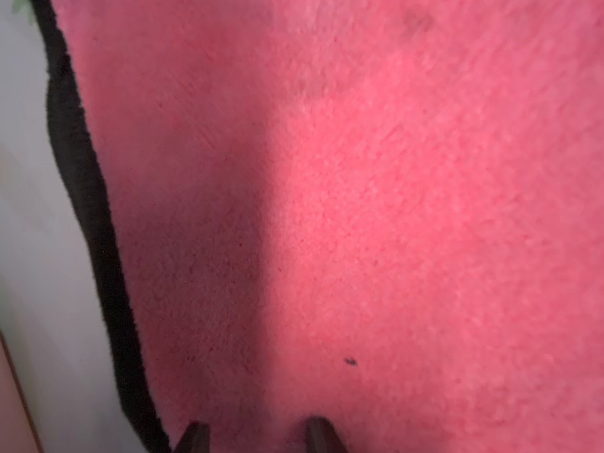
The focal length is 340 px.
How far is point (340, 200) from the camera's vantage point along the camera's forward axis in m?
0.084

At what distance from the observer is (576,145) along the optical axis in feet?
0.236

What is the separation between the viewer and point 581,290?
3.04 inches

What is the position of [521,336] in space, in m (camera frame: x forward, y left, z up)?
(0.082, -0.048, -0.023)

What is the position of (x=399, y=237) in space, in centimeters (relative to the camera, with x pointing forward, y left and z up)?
(8.3, -2.2, -0.3)

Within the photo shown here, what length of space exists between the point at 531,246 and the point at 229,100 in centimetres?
7.5

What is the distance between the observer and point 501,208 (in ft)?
0.254

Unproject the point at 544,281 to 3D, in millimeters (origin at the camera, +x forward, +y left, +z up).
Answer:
(79, -50, -11)

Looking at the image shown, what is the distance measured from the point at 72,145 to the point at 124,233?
31mm

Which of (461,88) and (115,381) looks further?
(115,381)

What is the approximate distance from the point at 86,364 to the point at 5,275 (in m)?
0.050

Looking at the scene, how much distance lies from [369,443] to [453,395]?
27mm

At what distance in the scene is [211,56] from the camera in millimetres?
83

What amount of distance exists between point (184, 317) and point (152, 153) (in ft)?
0.156

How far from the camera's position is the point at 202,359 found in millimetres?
103

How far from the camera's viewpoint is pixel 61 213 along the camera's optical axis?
11.2 centimetres

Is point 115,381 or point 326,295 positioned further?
point 115,381

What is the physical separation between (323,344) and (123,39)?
9.5 centimetres

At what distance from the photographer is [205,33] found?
0.082 m

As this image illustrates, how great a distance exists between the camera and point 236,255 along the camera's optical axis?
0.306 ft
